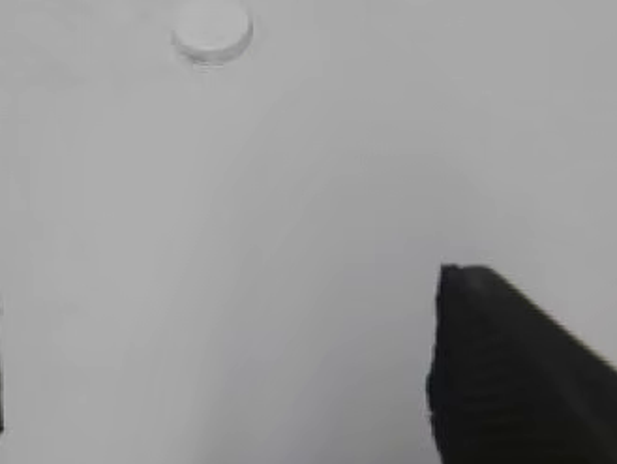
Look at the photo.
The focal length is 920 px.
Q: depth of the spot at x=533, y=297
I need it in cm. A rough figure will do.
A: ~38 centimetres
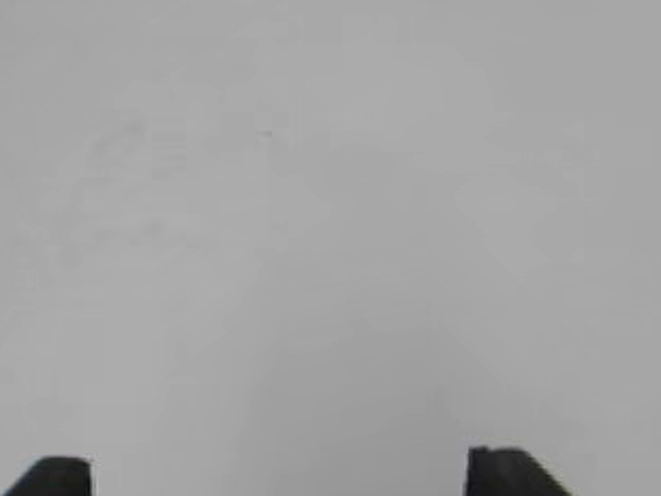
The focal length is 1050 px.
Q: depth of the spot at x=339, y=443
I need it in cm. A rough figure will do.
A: ~37 centimetres
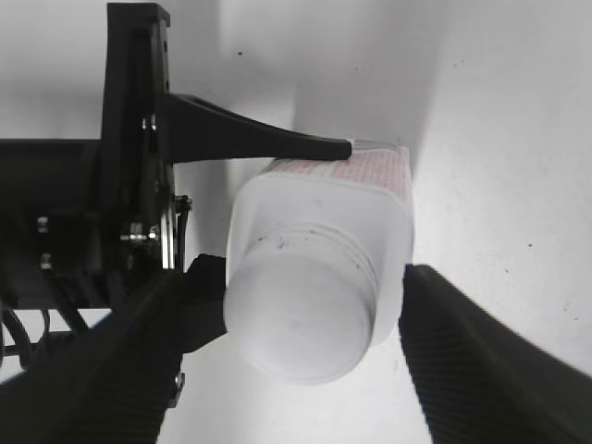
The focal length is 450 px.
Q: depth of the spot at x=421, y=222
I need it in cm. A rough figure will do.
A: ~22 centimetres
